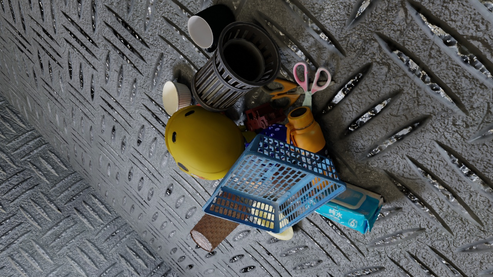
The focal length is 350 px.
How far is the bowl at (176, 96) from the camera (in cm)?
119.9
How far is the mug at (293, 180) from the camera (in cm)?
105.7
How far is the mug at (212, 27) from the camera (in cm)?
91.0
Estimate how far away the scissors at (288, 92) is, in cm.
90.8
